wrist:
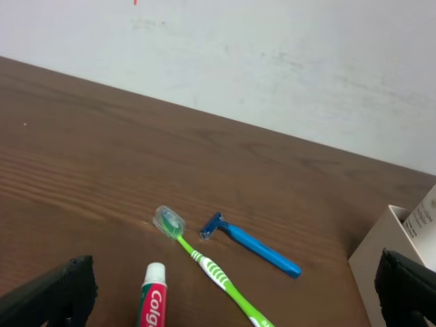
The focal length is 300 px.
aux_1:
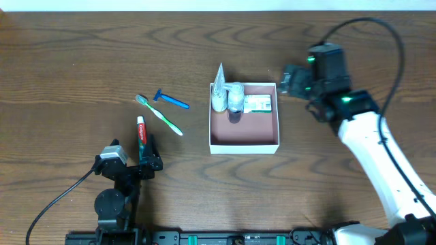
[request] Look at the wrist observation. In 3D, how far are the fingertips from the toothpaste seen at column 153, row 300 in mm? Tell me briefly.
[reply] I'd put it at 165 mm.
